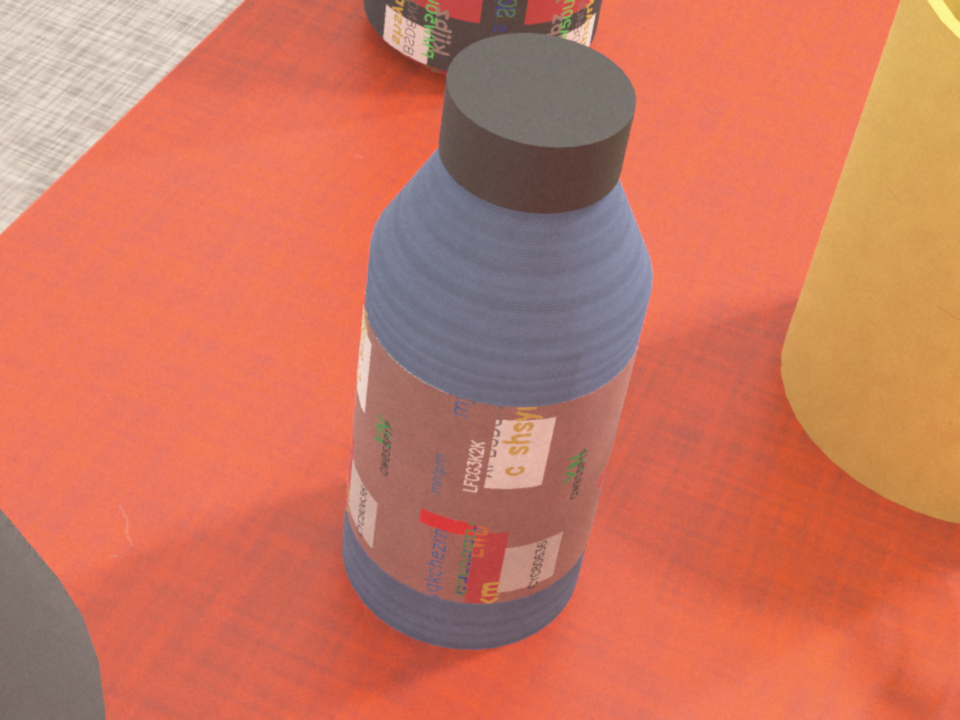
> From the camera, how far is the bottle at (496,348)?
Looks like 269 millimeters.
> Is the spot at (140,111) set back farther from the camera than the spot at (371,331)?
yes
> What's the camera's distance to the spot at (558,303)?
Maybe 267 millimeters.
> is the spot at (419,399) closer than 490 millimeters to the camera
yes
> How far is the spot at (795,706) away from the bottle at (496,348)?
roughly 107 millimeters
> Is the distance from the camera to the spot at (408,469) greater than the distance to the spot at (661,293)?
no
> the spot at (795,706) further than 500 millimeters from cam
no
> Not the pixel distance, the real one: how far is the spot at (419,399) from the spot at (661,293)?
Around 137 millimeters, point to point.
